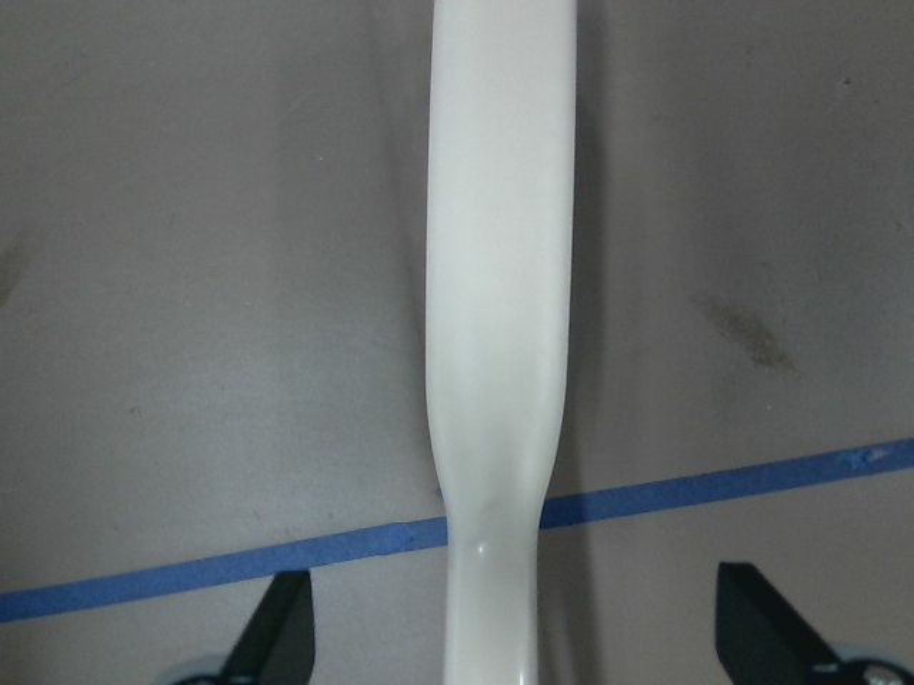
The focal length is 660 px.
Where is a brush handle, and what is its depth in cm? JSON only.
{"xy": [503, 53], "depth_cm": 17.4}
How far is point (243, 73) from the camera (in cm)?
22.8
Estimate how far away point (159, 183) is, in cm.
22.8
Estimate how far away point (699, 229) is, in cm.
22.6
